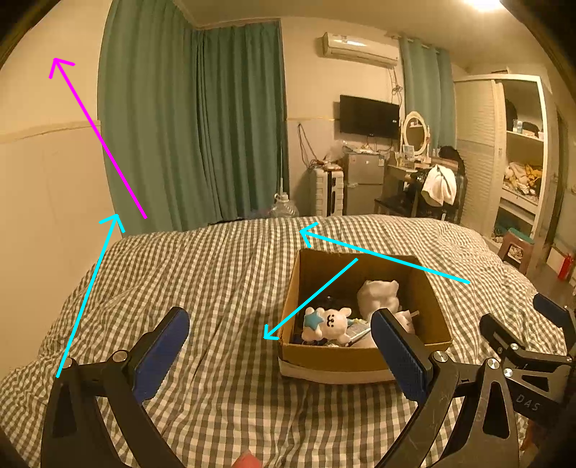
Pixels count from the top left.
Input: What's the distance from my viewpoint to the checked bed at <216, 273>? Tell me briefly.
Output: Approximately 51.3 centimetres.
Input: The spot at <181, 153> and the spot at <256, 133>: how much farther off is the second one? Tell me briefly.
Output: Close to 53.6 centimetres.
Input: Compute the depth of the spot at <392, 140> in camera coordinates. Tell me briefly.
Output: Around 209.4 centimetres.
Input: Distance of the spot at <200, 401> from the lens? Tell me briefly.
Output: Estimated at 25.0 centimetres.
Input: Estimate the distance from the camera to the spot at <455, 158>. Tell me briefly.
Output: Roughly 191.2 centimetres from the viewpoint.
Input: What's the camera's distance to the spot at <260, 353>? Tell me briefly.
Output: 31.4 centimetres or so.
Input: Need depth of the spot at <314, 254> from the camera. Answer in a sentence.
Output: The camera is 36.6 centimetres from the spot at <314, 254>.
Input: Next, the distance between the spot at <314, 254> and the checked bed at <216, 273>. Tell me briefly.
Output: Roughly 26.0 centimetres.
